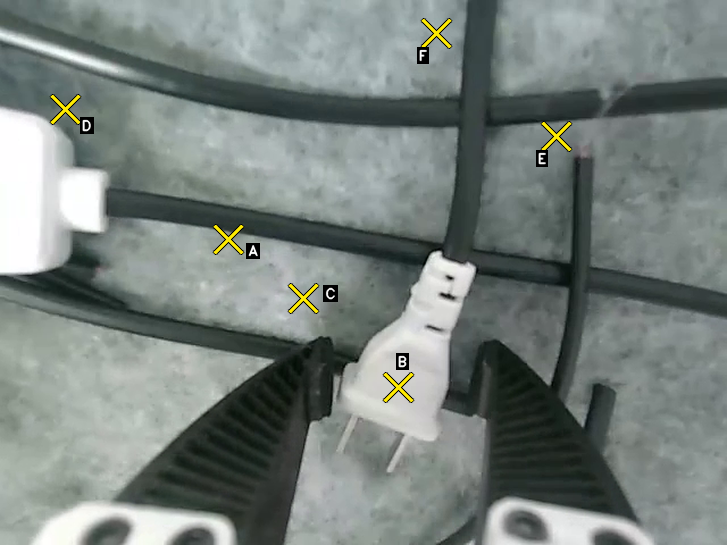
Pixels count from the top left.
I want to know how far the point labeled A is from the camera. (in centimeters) 10.7
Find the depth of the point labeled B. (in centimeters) 10.6
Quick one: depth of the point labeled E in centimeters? 10.1
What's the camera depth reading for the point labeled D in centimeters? 9.8
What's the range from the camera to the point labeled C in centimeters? 11.2
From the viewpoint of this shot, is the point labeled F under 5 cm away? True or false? false
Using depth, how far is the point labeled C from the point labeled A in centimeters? 2.0
